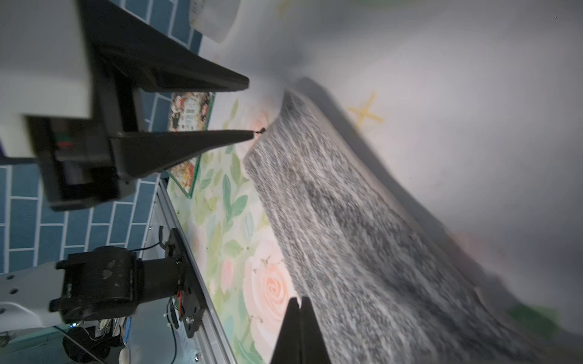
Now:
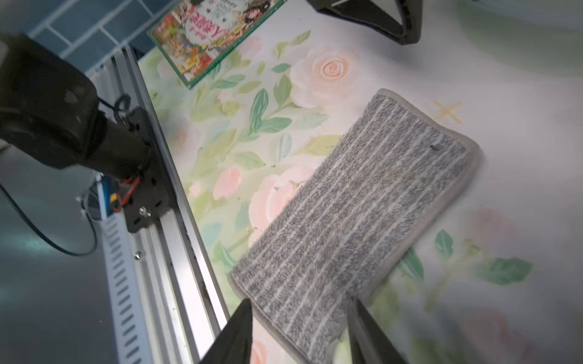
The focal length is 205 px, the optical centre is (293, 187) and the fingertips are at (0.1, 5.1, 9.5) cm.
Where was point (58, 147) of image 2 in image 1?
[117, 307]
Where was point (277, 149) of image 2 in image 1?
[246, 229]
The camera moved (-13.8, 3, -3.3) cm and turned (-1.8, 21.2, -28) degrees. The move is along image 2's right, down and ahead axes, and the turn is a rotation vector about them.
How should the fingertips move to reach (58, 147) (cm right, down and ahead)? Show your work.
In image 1: (117, 307)
Lens distortion: small
With the camera's turn undone = (117, 307) rotated by (1.8, -21.2, 28) degrees = (-160, 191)
Shift in x = -160 - 58 = -218 px
Pixels from centre = -160 - 293 = -453 px
Depth = (focal length * move right - pixels from centre * move ahead) / shift = (205 * (-13.8) - (-453) * (-3.3)) / (-218) = (-2829 - 1494.9) / (-218) = -4323.9 / (-218) = 19.8 cm
Right of the camera ≈ -22.8 cm
Down from the camera ≈ -3.7 cm
Offset = (right, down, depth) - fingertips = (-22.8, -3.7, 19.8) - (0.1, 5.1, 9.5) = (-22.9, -8.8, 10.3) cm
Between the fingers? no
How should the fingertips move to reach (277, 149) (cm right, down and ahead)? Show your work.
In image 1: (246, 229)
Lens distortion: small
With the camera's turn undone = (246, 229) rotated by (1.8, -21.2, 28) degrees = (141, 177)
Shift in x = 141 - 277 = -136 px
Pixels from centre = 141 - 293 = -152 px
Depth = (focal length * move right - pixels from centre * move ahead) / shift = (205 * (-13.8) - (-152) * (-3.3)) / (-136) = (-2829 - 501.6) / (-136) = -3330.6 / (-136) = 24.5 cm
Right of the camera ≈ -1.9 cm
Down from the camera ≈ -4.3 cm
Offset = (right, down, depth) - fingertips = (-1.9, -4.3, 24.5) - (0.1, 5.1, 9.5) = (-2.0, -9.4, 15.0) cm
Between the fingers? no
